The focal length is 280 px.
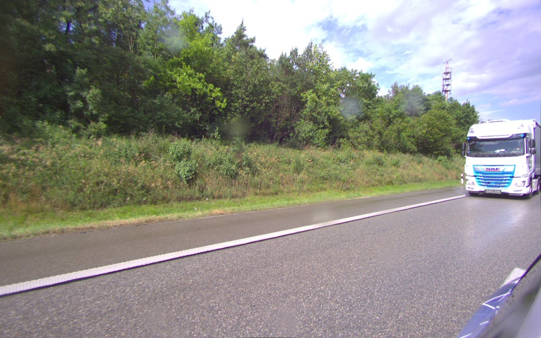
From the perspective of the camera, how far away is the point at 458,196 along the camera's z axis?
1429 cm

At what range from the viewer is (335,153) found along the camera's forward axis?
23936 mm

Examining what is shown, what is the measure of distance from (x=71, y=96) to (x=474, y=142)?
64.3ft

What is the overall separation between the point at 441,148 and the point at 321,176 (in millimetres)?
29930

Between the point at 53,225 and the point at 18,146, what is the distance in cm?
419

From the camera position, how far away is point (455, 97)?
6376 cm

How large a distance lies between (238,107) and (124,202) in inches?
409

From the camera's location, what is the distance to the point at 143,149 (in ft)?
40.7

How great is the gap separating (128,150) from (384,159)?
74.3 ft

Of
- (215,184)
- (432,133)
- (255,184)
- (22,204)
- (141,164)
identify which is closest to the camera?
(22,204)

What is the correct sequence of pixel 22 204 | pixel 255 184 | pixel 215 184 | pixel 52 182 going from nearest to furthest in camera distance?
pixel 22 204 < pixel 52 182 < pixel 215 184 < pixel 255 184

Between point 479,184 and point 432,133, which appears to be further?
point 432,133

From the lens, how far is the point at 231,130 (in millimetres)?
18725

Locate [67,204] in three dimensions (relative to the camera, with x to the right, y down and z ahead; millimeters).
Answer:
(-6246, 1173, 8766)

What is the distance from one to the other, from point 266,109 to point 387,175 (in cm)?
1103

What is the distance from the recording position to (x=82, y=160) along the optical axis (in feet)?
33.3

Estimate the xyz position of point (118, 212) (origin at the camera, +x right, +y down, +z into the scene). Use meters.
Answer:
(-4.88, 1.47, 9.21)

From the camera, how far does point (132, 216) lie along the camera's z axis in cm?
901

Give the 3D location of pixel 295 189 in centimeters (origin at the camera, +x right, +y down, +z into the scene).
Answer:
(156, 125, 1542)

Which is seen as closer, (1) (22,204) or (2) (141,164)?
(1) (22,204)

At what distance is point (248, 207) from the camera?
392 inches

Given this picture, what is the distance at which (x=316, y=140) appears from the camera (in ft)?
77.8

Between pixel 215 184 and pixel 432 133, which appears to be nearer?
pixel 215 184
